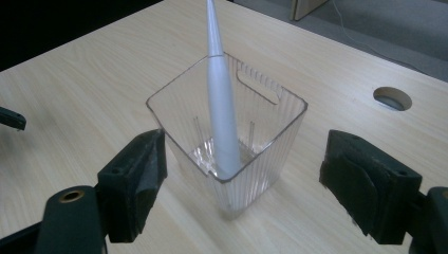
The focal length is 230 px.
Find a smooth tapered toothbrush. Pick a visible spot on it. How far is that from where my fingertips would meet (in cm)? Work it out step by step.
Where the fingertips would meet: at (241, 140), depth ≈ 11.2 cm
Smooth tapered toothbrush: at (220, 106), depth ≈ 21.2 cm
Forward = object depth - fingertip depth = 21.2 - 11.2 = 10.0 cm
Right of the fingertips ≈ -1.2 cm
Down from the fingertips ≈ -2.5 cm
Total distance = √(forward² + right² + down²) = √(10.0² + (-1.2)² + (-2.5)²) = 10.4 cm
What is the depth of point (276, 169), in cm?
22.5
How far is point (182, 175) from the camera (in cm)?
27.3
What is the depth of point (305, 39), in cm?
43.0
